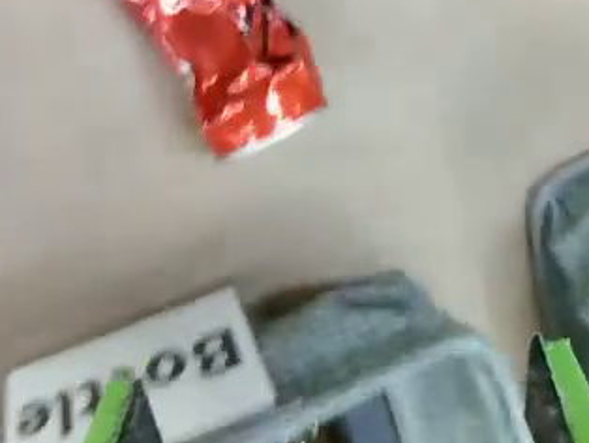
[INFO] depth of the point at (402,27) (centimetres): 30
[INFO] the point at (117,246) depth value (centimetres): 29
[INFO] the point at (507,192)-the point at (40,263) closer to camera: point at (40,263)
